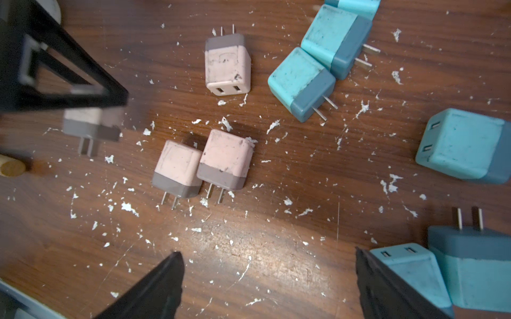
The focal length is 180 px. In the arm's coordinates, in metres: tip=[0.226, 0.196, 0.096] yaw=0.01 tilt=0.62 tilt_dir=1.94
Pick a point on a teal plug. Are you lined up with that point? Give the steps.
Teal plug: at (465, 143)
Where the gripper would land if lowered straight down: (283, 227)
Gap right in the picture ≈ 0.134 m
Gap up in the picture ≈ 0.067 m
Picture right, in the arm's axes = (cos(yaw), sin(yaw)) = (cos(0.01), sin(0.01)) = (1.000, 0.010)
Picture up, in the arm's axes = (-sin(yaw), cos(yaw)) = (-0.010, 1.000)
Move = gap right × picture right + gap up × picture up = 0.134 × (1.000, 0.010) + 0.067 × (-0.010, 1.000) = (0.133, 0.068) m
New position = tip + move = (0.226, 0.196) + (0.133, 0.068) = (0.359, 0.264) m
Distance to move = √(0.133² + 0.068²) = 0.149 m
Lined up (within 0.02 m)? 0.149 ≥ 0.02, so no
